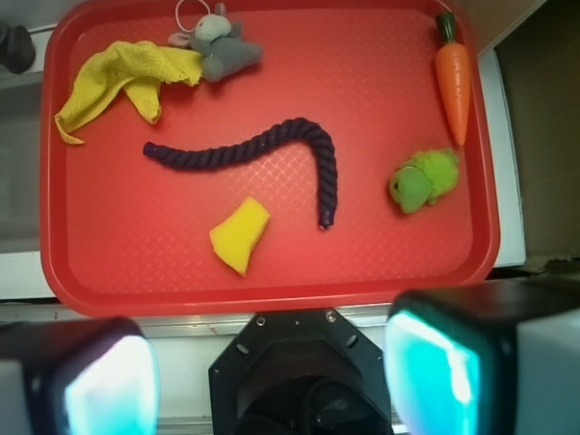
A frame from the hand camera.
Query: Find the distance between the tray at x=272, y=288 and the camera. Roughly is fine.
Result: 28 cm
Query: How far away from the viewer does the spot at x=405, y=108 sit? Roughly is fine.
Result: 30 cm
Query: Estimate how far from the lens the spot at x=335, y=22 is. Roughly is fine.
Result: 30 cm
Query: How far away from the viewer does the spot at x=292, y=163 sit? Roughly is fine.
Result: 29 cm
